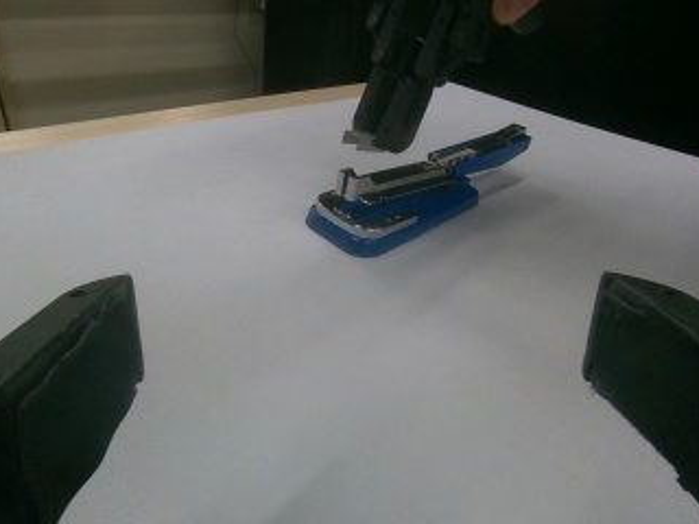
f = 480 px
Operator: Depth of point <398, 123> from the viewer (centimetres)?
Robot: 26.7 centimetres
Operator: Please tell me the depth of point <461, 197> as seen from the camera. In centimetres, please.
Robot: 34.4 centimetres
Operator: How far does the stapler at <396, 201> lie from the point of view of this shot (centimetres)?
Robot: 30.2 centimetres
Operator: How far into the scene is point <38, 90>, counting from the camera (centimetres)?
Robot: 120.1 centimetres
Operator: Is the gap between the camera and point <348, 44> smaller than 200 centimetres?
Robot: Yes
Operator: What's nearer the camera in this picture, point <481, 339> or the strip at <357, 138>?
Robot: Point <481, 339>
